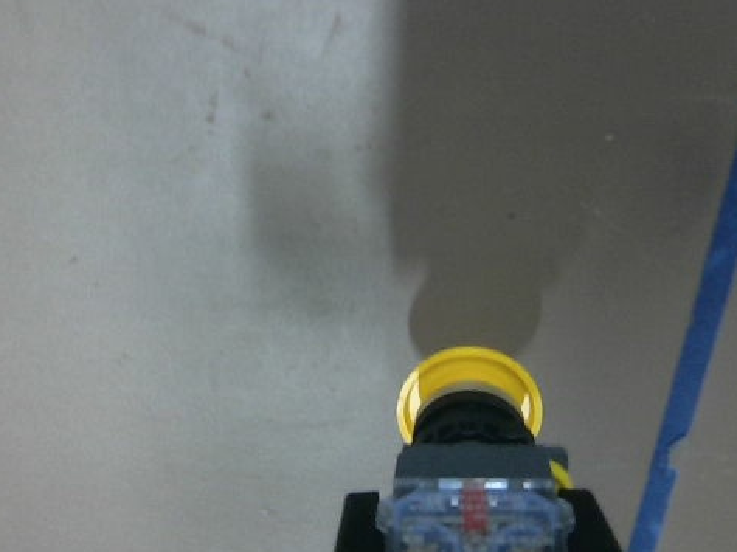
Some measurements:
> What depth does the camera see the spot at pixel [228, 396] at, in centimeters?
around 26.1 cm
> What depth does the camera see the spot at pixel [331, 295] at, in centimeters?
around 24.5 cm
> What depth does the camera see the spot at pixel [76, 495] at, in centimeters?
around 27.8 cm
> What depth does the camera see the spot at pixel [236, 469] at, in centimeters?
around 27.4 cm
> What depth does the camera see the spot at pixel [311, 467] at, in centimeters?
around 27.6 cm
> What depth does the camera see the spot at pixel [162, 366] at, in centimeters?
around 25.6 cm
